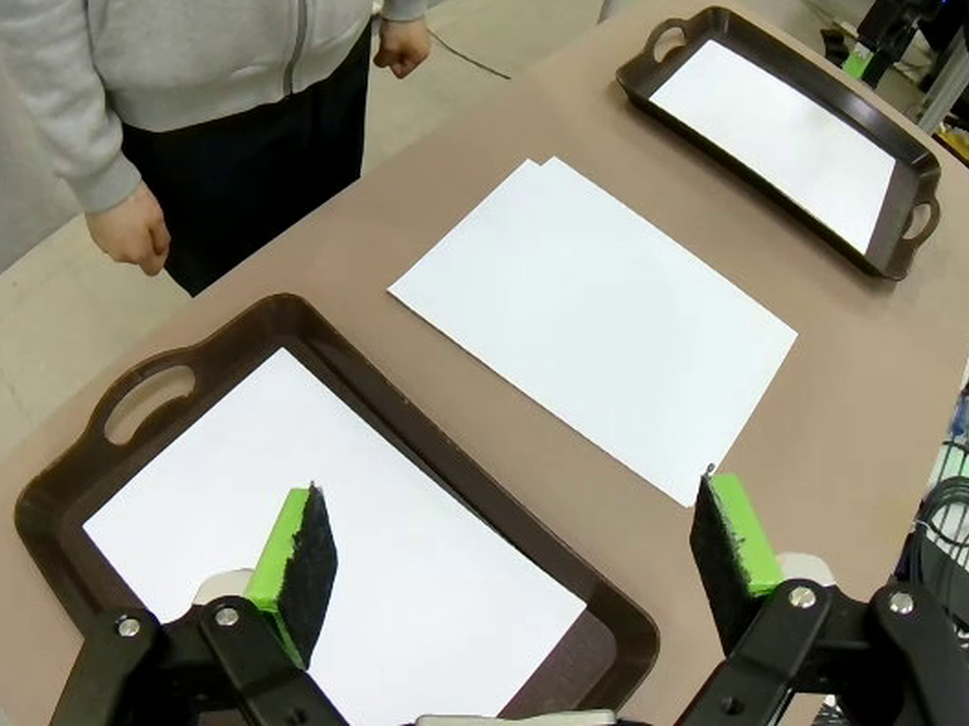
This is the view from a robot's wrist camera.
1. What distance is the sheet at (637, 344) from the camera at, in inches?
Approximately 21.7 in.
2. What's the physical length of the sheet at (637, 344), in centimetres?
Maybe 30.3 cm.
